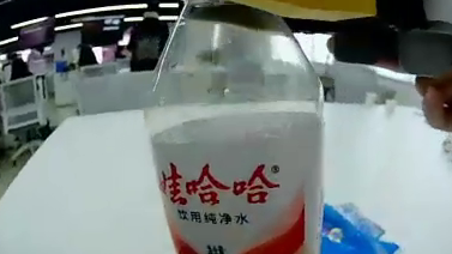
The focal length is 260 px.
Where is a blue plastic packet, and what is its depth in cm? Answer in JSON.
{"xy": [351, 241], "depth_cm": 29.0}
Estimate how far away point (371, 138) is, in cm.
81.6
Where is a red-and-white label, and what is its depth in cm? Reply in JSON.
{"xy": [239, 175], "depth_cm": 6.0}
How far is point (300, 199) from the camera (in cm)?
6.6
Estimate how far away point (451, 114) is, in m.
0.11
